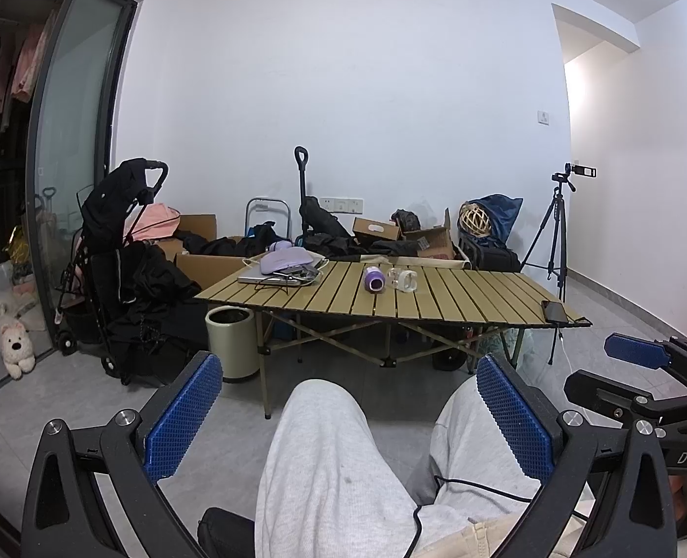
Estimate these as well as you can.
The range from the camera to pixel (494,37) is 132.8 centimeters.
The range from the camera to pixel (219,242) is 142.5 centimeters.
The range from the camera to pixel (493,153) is 155.2 centimeters.
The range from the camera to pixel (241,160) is 173.5 centimeters.
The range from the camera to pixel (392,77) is 150.5 centimeters.
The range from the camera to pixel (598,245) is 211.3 centimeters.
